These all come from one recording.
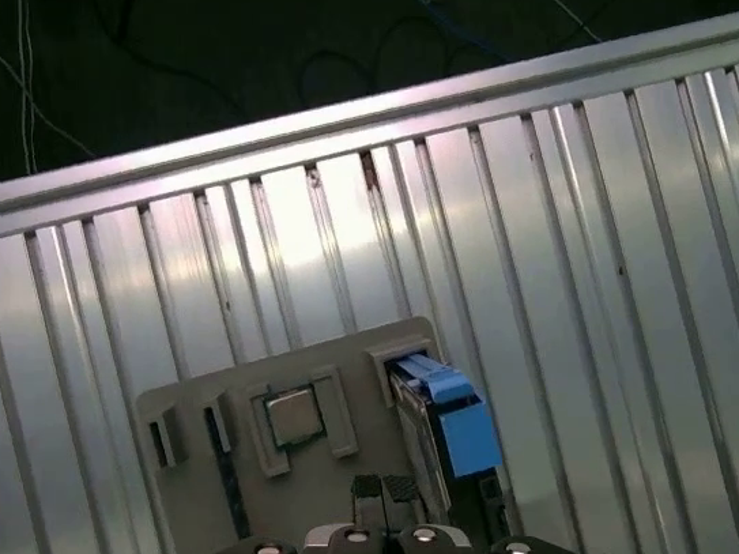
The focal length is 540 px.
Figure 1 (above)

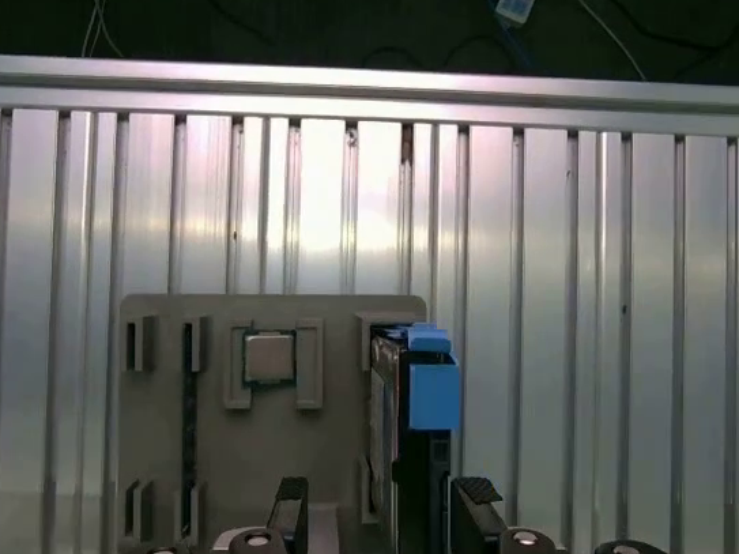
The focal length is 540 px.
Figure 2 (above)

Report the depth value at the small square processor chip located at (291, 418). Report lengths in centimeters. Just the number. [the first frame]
35.2
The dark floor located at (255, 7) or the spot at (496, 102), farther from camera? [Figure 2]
dark floor located at (255, 7)
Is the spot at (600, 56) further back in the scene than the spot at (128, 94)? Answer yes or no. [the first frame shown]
No
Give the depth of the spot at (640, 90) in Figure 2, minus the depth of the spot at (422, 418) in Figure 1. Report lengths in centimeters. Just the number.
16.4
